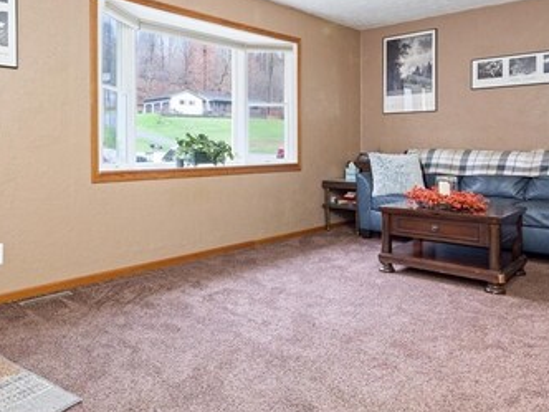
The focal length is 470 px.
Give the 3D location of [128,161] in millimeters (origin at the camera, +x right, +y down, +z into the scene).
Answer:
(-1228, -375, 3806)

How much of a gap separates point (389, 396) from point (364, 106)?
454 cm

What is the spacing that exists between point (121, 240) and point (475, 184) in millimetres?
3503

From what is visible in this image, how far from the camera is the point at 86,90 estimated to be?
313 centimetres

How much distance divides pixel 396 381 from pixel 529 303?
4.93ft

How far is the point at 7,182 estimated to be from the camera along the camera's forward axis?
2.78m

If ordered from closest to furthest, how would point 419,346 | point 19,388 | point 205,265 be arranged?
point 19,388 < point 419,346 < point 205,265

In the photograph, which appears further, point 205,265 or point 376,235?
point 376,235

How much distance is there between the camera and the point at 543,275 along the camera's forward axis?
3803 mm

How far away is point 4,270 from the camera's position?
9.23 feet

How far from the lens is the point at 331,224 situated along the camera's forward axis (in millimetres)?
5583

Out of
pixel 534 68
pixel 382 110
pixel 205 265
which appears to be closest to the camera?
pixel 205 265

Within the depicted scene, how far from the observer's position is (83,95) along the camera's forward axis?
312 centimetres

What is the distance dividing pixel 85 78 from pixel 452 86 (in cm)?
398

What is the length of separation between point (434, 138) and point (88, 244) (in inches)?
158

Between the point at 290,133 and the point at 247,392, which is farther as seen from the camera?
the point at 290,133

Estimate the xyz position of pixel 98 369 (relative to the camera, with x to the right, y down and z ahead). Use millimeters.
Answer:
(-772, 709, 2036)

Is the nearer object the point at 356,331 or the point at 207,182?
the point at 356,331

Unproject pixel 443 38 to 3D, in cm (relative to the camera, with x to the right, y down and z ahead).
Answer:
(185, -186, 533)

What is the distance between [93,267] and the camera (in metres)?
3.29

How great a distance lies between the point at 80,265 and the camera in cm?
321

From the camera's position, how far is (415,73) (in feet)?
18.3

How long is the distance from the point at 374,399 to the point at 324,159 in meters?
3.77
